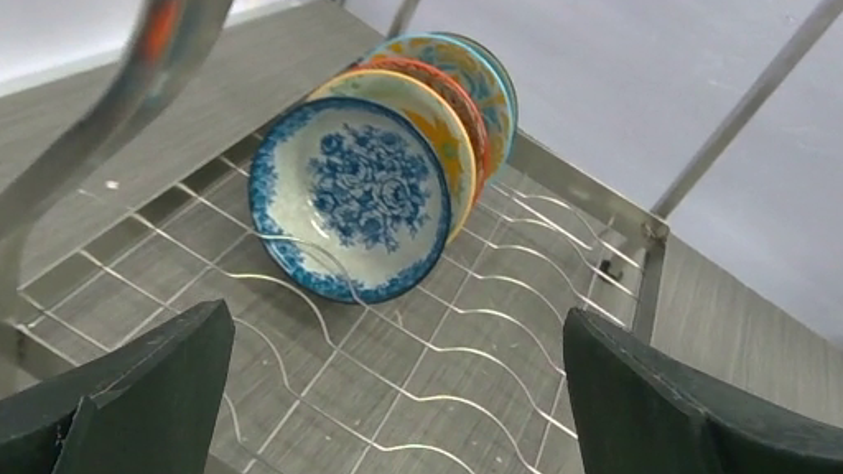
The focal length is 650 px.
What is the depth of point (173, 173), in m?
0.45
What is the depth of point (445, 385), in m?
0.41
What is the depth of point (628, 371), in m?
0.11
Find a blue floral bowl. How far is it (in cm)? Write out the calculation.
Position in the image: (348, 191)
Edge pixels: (349, 97), (349, 302)
Size in the image = 302 − 97 = 205 px
Real size ≈ 11.6 cm
Depth = focal length × real size / size in the image = 650 × 11.6 / 205 = 36.8 cm
